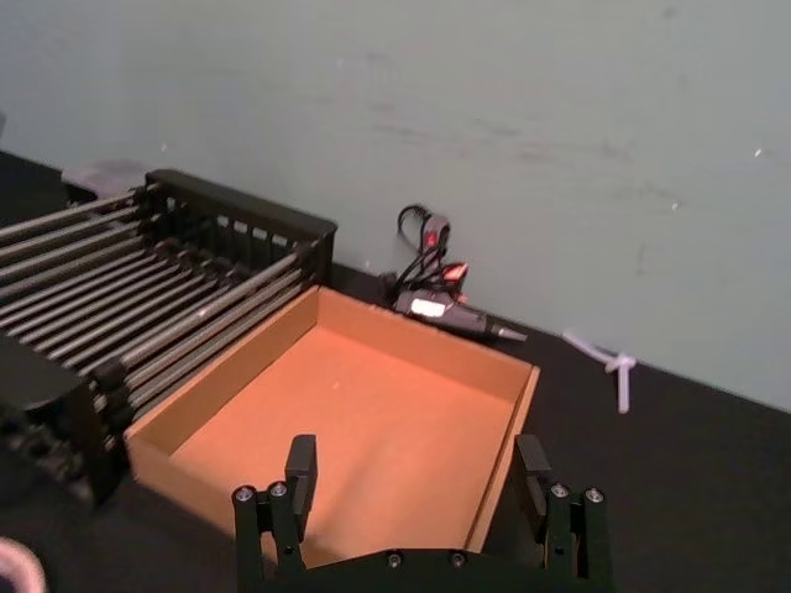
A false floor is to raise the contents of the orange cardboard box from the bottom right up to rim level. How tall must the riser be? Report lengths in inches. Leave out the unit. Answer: 1.4
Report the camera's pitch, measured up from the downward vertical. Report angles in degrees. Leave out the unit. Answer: 59
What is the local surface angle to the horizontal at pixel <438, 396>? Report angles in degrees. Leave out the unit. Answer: 1
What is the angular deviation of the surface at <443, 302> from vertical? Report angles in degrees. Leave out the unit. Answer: 45
